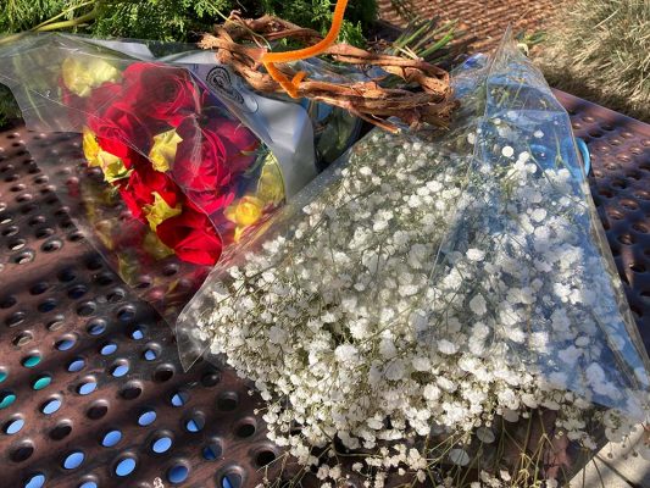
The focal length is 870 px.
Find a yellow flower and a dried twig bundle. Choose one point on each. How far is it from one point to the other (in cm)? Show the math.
Yellow flower: at (87, 73), depth ≈ 77.6 cm
Dried twig bundle: at (350, 95), depth ≈ 71.8 cm
Difference in the image plane ≈ 23.6 cm
Depth difference = 77.6 - 71.8 = 5.8 cm
Straight-line distance = √(difference in the image plane² + depth difference²) = √(23.6² + 5.8²) = 24.3 cm
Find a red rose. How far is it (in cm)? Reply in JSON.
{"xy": [203, 167], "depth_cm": 75.5}
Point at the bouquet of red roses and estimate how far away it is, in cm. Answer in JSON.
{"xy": [171, 154], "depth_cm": 74.7}
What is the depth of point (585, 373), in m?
0.645
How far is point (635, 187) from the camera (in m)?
0.947
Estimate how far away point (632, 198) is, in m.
0.931
